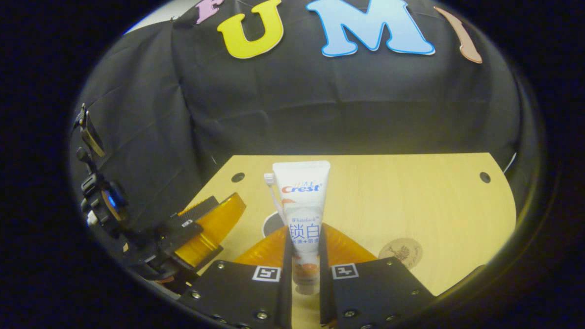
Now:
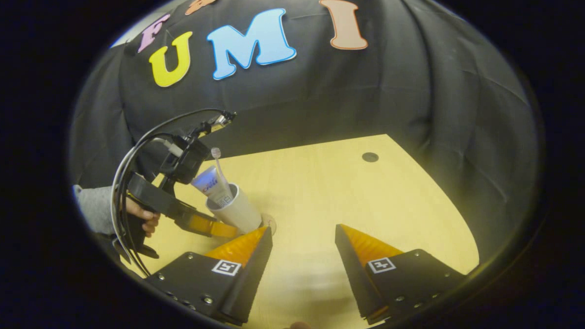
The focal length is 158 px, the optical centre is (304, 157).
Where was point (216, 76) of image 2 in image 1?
[326, 52]
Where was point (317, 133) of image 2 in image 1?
[438, 142]
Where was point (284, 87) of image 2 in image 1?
[418, 83]
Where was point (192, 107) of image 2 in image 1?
[288, 86]
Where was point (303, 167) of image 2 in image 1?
[438, 184]
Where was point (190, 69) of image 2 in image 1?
[283, 40]
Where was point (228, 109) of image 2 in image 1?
[342, 95]
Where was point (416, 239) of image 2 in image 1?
out of view
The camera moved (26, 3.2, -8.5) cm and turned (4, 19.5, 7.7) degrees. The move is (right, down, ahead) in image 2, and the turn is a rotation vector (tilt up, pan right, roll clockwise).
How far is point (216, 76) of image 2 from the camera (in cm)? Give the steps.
Same point in image 1: (326, 52)
Lens distortion: too large to triangulate
Estimated depth ≈ 51.2 cm
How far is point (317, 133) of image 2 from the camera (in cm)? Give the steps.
Same point in image 1: (438, 142)
Lens distortion: too large to triangulate
Estimated depth ≈ 66.0 cm
